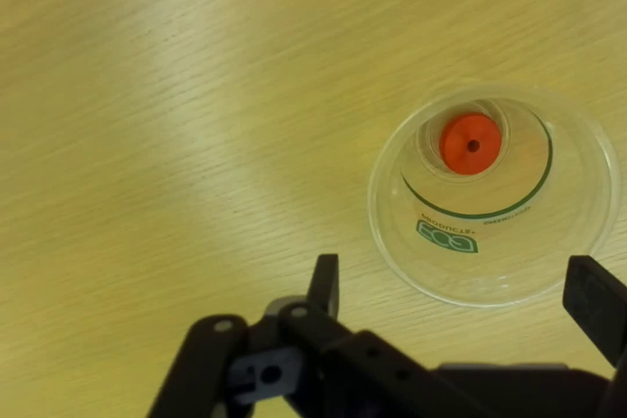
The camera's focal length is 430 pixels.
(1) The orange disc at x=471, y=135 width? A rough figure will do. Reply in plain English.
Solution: Maybe 4 cm.
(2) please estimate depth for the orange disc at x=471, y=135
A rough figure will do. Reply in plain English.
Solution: It's about 24 cm away.
